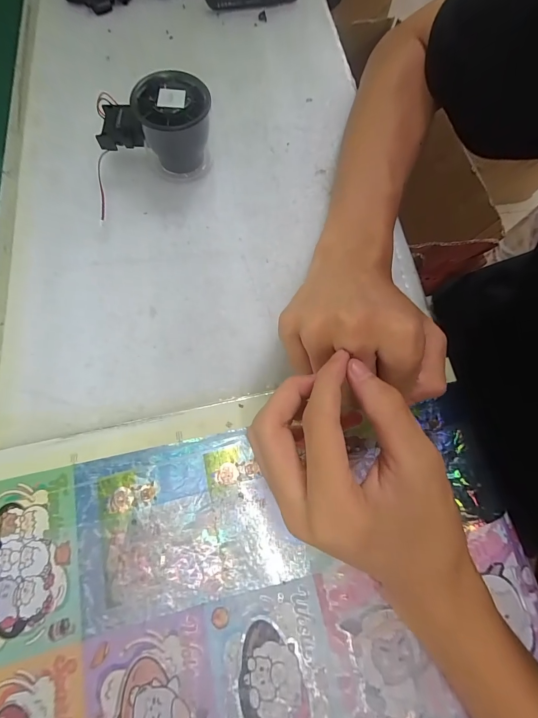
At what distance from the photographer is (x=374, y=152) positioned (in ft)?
0.781

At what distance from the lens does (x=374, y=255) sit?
0.204m

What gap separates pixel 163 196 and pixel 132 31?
215mm

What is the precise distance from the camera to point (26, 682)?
0.170m

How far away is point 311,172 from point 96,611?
0.355 metres

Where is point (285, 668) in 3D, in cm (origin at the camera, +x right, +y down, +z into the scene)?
(0.7, 16.9, 19.0)

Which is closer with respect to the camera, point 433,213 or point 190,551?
point 190,551

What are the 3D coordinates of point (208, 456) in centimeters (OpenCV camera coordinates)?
(-4.1, 6.1, 20.6)

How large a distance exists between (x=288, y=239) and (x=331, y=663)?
28.0 centimetres

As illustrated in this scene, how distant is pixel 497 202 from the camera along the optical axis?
108.2cm

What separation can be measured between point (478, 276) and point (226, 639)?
432 mm

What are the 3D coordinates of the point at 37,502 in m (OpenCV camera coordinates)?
(-0.141, 0.085, 0.185)

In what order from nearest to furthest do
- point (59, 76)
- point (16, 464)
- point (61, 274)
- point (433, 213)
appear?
point (16, 464), point (61, 274), point (59, 76), point (433, 213)

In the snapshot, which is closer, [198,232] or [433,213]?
[198,232]

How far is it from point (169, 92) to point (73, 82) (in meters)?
0.154

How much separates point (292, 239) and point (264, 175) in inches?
2.80

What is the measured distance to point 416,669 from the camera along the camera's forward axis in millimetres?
199

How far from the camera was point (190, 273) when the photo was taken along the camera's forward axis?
236mm

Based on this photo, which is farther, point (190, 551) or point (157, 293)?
point (157, 293)

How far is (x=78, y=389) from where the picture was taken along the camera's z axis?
0.675ft

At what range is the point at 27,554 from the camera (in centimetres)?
18.0

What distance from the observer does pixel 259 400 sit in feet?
0.722

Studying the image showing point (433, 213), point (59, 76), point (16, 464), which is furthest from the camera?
point (433, 213)
